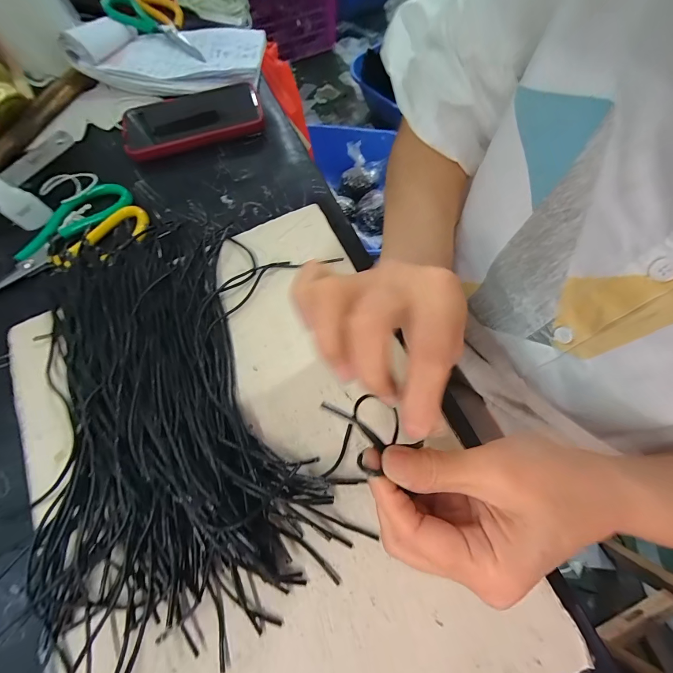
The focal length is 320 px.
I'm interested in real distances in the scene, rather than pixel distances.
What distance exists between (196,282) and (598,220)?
0.30 metres

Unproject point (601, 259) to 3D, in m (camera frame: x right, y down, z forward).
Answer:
(0.169, -0.049, 0.201)

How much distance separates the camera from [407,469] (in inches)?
5.91

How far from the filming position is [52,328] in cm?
26.9

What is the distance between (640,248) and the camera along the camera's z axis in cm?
18.4

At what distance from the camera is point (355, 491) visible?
225 millimetres

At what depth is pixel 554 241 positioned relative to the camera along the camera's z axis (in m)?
0.22

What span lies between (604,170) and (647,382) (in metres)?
0.13

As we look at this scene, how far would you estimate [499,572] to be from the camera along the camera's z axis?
130 millimetres

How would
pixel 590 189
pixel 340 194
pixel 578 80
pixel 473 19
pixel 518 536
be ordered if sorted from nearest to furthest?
pixel 518 536 → pixel 578 80 → pixel 590 189 → pixel 473 19 → pixel 340 194

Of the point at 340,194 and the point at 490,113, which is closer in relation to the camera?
the point at 490,113

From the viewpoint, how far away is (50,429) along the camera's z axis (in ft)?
0.80

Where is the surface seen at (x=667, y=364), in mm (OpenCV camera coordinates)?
(194, 16, 185)

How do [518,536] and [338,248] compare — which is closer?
[518,536]

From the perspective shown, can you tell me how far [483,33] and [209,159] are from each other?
0.30 m

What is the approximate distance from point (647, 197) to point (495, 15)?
0.15 meters

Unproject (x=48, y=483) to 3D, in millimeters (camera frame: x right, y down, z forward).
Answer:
(-211, 108, 232)

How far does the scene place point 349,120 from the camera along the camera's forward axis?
1594 millimetres

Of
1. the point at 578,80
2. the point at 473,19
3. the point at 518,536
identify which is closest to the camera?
the point at 518,536

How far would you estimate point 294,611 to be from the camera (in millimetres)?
200

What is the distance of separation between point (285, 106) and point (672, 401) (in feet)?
2.38

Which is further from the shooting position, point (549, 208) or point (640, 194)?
point (549, 208)

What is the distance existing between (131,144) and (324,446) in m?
0.41
